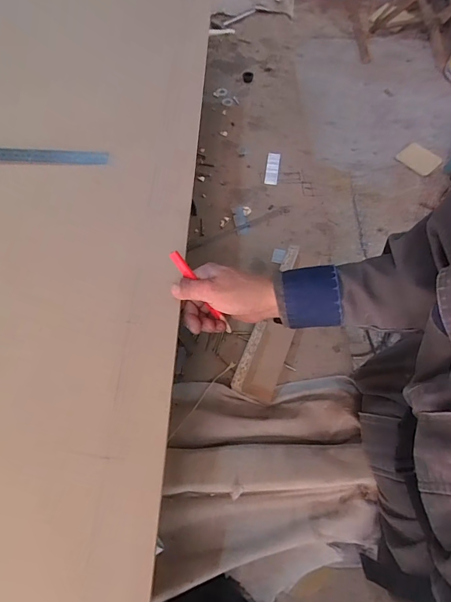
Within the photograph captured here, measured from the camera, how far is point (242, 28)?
1.170 m

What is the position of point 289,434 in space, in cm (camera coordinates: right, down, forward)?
(9.6, 19.9, 54.5)

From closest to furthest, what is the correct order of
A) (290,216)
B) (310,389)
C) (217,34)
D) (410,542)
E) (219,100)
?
(410,542), (310,389), (290,216), (219,100), (217,34)

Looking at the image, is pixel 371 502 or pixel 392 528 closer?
pixel 392 528

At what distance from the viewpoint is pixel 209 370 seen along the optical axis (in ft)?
2.118

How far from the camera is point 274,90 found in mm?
1010

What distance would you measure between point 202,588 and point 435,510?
32.4 cm

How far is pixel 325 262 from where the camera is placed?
736mm

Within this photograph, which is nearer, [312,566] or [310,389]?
[312,566]

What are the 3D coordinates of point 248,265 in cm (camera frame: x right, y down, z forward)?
(4.8, -7.1, 74.5)

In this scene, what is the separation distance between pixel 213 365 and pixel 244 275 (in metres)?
0.259

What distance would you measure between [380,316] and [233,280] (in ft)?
0.576

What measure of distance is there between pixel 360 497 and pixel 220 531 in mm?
201

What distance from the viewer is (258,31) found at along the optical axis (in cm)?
116.4

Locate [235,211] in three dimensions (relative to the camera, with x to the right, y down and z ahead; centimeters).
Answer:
(2.5, -19.4, 81.0)

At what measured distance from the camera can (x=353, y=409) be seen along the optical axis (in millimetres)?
548

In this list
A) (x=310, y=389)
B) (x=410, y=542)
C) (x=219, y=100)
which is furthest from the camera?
(x=219, y=100)

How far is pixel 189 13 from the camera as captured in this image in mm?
941

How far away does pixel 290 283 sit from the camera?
0.430m

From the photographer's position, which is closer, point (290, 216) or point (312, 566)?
point (312, 566)

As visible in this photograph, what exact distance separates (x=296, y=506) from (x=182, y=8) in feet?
3.656

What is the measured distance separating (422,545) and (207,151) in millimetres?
854

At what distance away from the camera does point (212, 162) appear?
898mm
